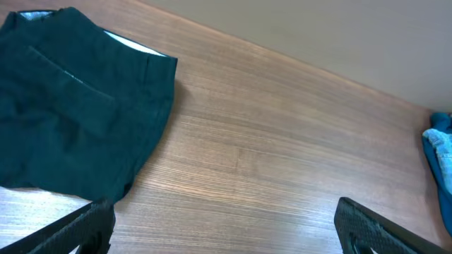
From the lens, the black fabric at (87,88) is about 33.8 centimeters away.
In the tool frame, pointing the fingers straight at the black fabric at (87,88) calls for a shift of 20.7 centimeters to the left and 2.5 centimeters down.
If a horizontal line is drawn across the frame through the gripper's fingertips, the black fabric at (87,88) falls above it.
